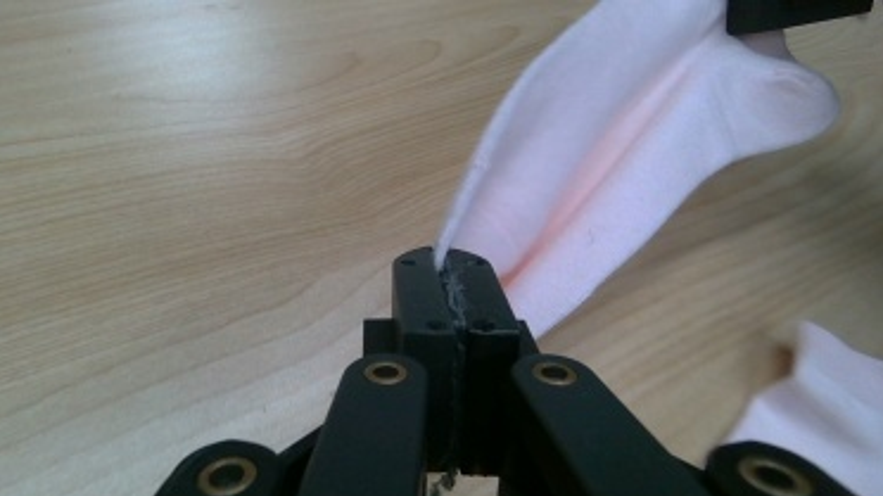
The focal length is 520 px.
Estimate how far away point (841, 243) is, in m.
0.228
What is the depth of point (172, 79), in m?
0.192
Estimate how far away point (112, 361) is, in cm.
13.7
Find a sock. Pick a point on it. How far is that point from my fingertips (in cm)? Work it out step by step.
Where the fingertips would meet: pixel (431, 319), depth ≈ 11.4 cm
Sock: pixel (618, 153), depth ≈ 17.4 cm
Forward = object depth - fingertip depth = 17.4 - 11.4 = 6.0 cm
Right of the fingertips ≈ 6.9 cm
Down from the fingertips ≈ -5.2 cm
Straight-line distance = sqrt(forward^2 + right^2 + down^2) = sqrt(6.0^2 + 6.9^2 + (-5.2)^2) = 10.5 cm
